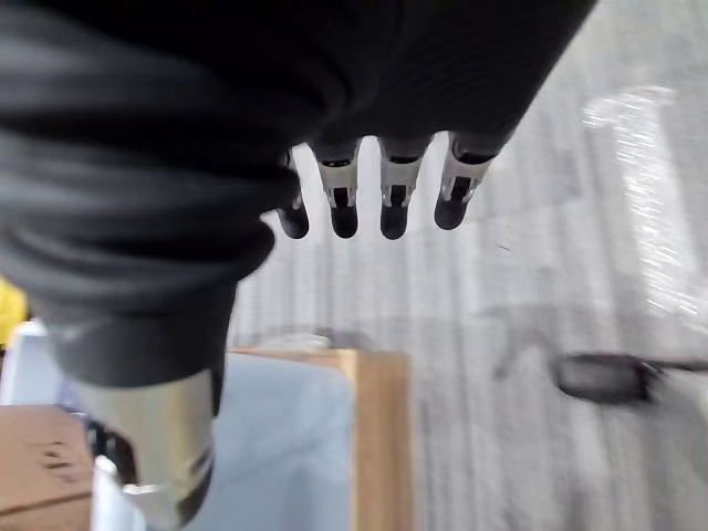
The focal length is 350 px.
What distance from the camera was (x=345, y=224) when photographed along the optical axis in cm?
17.8

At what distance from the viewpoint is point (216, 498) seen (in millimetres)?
318

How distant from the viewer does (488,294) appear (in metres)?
0.604

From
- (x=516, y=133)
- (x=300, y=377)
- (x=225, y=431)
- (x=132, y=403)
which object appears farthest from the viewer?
(x=516, y=133)

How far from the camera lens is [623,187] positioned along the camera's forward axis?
1.681 ft

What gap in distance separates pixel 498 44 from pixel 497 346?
0.595 meters

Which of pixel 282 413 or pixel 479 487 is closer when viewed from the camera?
pixel 282 413

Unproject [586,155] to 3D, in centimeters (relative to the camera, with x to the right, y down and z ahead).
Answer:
(38.9, -19.9, 54.4)

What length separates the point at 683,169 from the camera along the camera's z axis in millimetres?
473

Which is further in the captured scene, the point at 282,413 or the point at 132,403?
the point at 282,413

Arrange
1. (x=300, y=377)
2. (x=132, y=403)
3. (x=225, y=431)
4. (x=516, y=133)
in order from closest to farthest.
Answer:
1. (x=132, y=403)
2. (x=225, y=431)
3. (x=300, y=377)
4. (x=516, y=133)

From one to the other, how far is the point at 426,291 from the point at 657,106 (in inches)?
17.03

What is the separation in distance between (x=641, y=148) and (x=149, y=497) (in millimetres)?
689

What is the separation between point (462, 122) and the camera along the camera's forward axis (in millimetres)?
86

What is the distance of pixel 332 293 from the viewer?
806 mm

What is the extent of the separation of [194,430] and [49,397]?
0.564 metres

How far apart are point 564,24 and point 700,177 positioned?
0.612 metres

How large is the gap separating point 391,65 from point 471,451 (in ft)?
2.130

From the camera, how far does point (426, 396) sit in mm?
642

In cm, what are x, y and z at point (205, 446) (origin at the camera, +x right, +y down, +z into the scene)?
(-3.2, 3.9, 8.4)

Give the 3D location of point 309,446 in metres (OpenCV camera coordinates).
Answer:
(-0.035, 0.207, 0.441)

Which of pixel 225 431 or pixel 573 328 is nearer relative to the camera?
pixel 225 431

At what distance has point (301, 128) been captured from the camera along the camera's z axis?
5.9 centimetres
